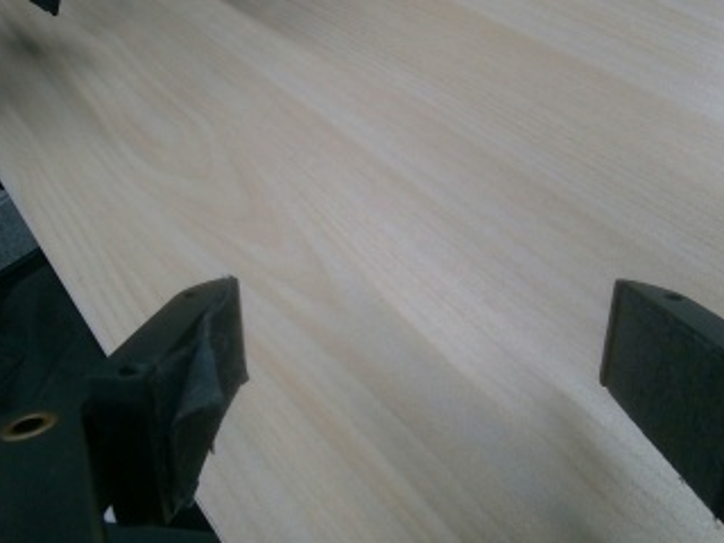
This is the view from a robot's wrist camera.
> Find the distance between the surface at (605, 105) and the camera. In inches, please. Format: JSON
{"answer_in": 6.5}
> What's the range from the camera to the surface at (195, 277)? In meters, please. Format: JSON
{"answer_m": 0.164}
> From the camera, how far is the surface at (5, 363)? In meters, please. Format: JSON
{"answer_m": 0.281}
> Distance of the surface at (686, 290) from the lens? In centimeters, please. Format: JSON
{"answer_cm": 12.8}
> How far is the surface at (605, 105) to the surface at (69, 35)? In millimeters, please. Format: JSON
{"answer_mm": 260}
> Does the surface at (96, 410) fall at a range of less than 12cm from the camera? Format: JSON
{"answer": true}
